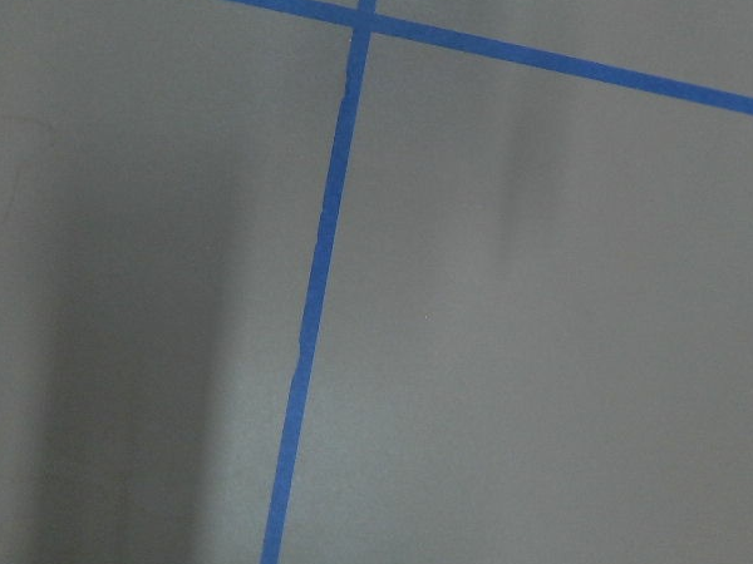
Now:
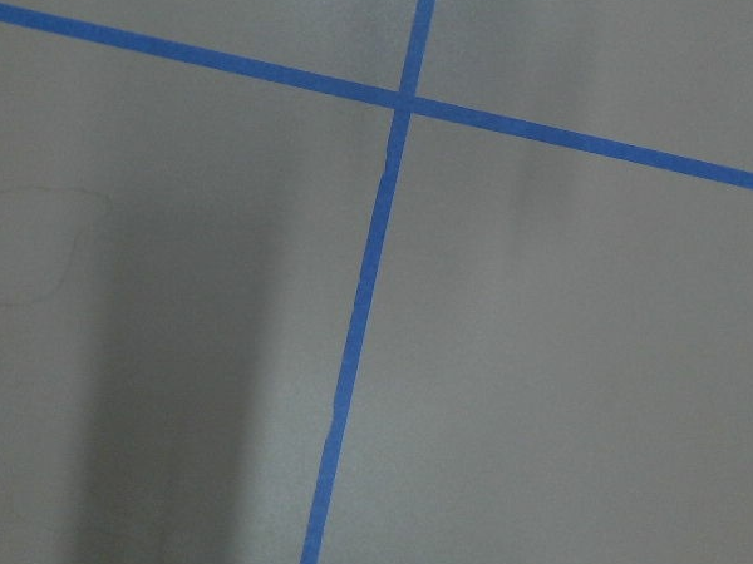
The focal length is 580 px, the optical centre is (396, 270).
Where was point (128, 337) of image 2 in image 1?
[78, 276]
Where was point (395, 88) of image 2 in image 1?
[354, 5]
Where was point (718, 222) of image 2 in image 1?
[694, 144]
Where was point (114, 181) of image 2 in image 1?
[56, 109]
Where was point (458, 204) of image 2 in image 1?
[424, 129]
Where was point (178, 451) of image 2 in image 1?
[137, 394]
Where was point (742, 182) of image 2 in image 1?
[718, 101]
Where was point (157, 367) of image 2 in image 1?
[111, 307]
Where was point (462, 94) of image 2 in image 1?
[425, 11]
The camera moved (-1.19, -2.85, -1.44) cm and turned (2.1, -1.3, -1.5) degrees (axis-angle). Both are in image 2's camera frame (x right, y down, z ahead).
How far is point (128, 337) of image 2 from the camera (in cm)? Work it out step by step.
Same point in image 1: (78, 276)
Lens distortion: small
Without the rotation = (78, 276) rotated by (-2.1, 1.3, 1.5) degrees = (94, 289)
Shift in y = 289 − 337 = -48 px
Pixels from centre = 289 − 270 = 19 px
Depth = (focal length × move down − pixels from centre × move ahead) ÷ shift = (580 × (-2.85) − 19 × (-1.44)) ÷ (-48) = (-1653 − (-27.36)) ÷ (-48) = -1625.64 ÷ (-48) = 33.9 cm
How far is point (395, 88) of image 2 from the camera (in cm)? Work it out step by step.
Same point in image 1: (354, 5)
Lens distortion: small
Without the rotation = (354, 5) rotated by (-2.1, 1.3, 1.5) degrees = (374, 30)
Shift in y = 30 − 88 = -58 px
Pixels from centre = 30 − 270 = -240 px
Depth = (focal length × move down − pixels from centre × move ahead) ÷ shift = (580 × (-2.85) − (-240) × (-1.44)) ÷ (-58) = (-1653 − 345.6) ÷ (-58) = -1998.6 ÷ (-58) = 34.5 cm
